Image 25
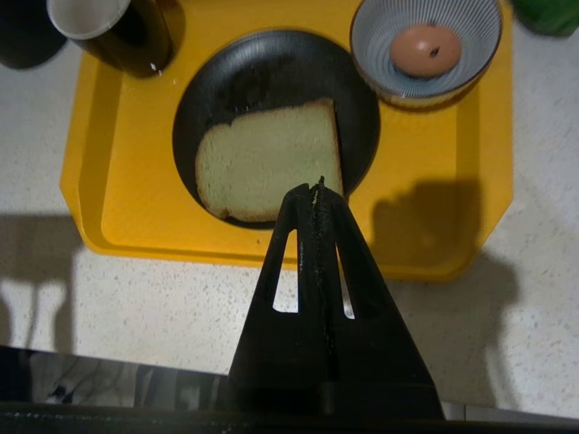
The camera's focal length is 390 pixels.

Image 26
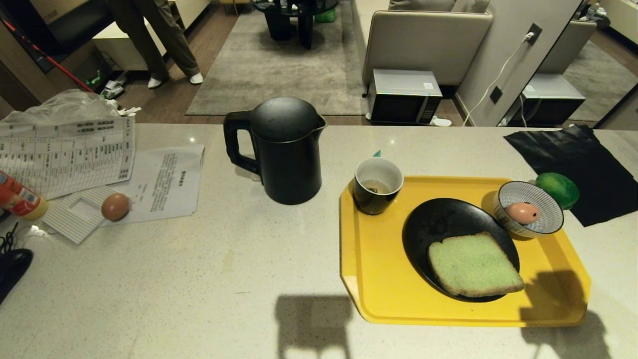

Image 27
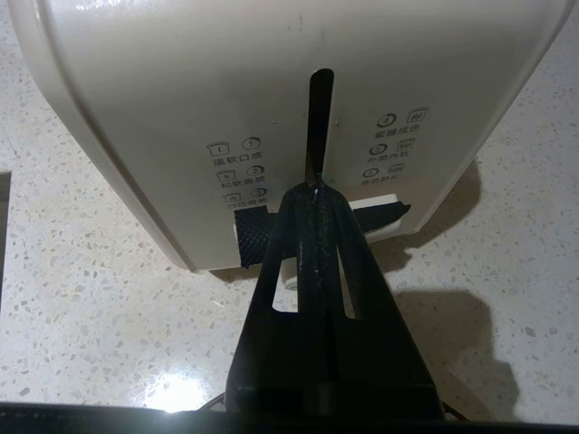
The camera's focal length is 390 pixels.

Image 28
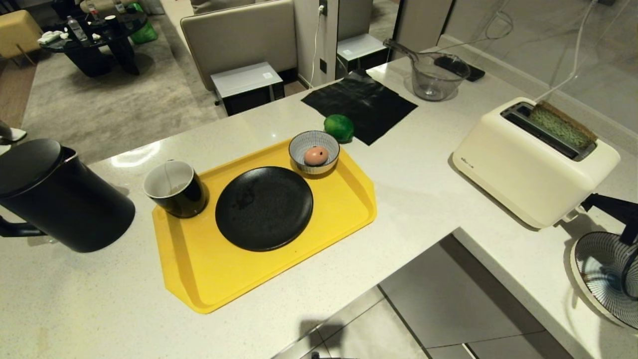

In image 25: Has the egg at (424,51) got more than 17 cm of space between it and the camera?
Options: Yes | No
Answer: Yes
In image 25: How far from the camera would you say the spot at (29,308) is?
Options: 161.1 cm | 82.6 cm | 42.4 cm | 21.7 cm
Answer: 42.4 cm
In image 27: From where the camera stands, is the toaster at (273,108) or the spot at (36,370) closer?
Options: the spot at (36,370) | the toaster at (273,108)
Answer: the toaster at (273,108)
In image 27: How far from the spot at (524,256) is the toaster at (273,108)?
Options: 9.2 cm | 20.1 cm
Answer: 20.1 cm
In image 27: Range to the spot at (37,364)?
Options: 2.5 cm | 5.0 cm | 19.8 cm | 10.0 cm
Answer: 19.8 cm
